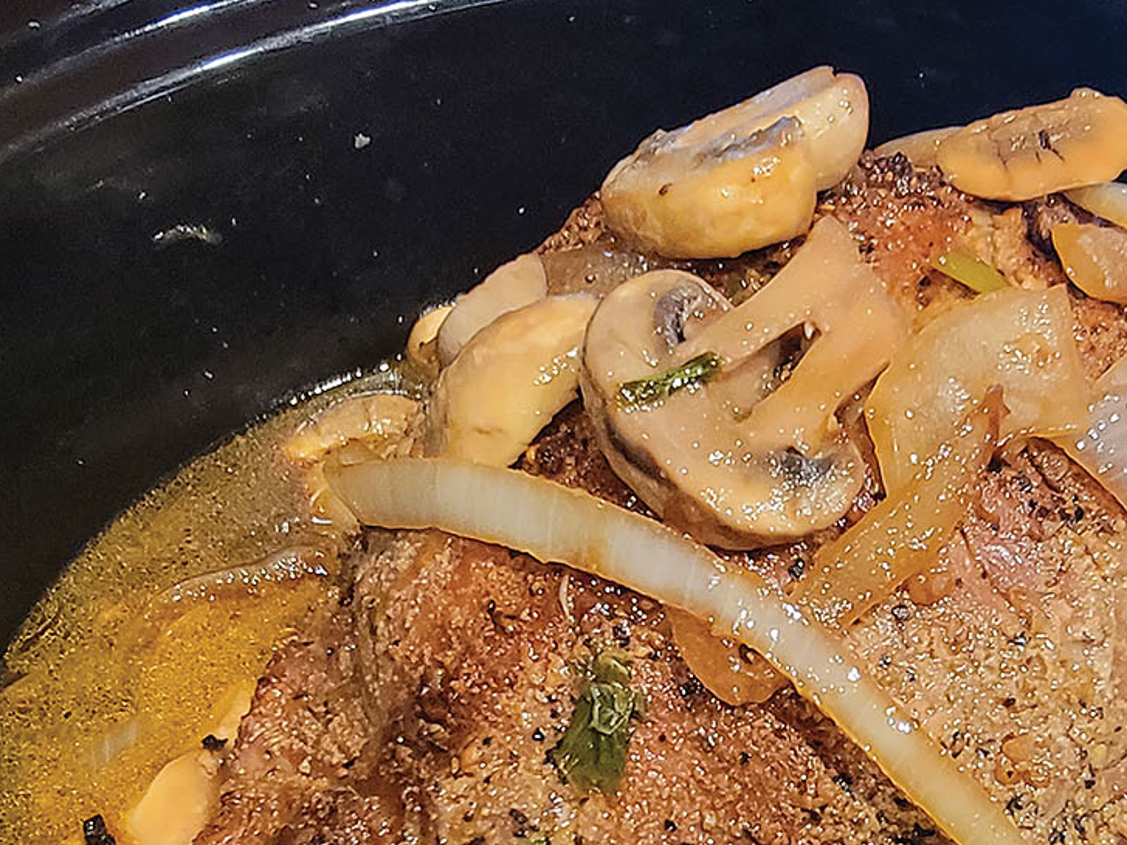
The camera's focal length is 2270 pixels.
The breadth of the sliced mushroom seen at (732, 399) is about 1.5 inches.
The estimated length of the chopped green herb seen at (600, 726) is 0.7 inches.
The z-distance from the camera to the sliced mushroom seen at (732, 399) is 11.5 inches.
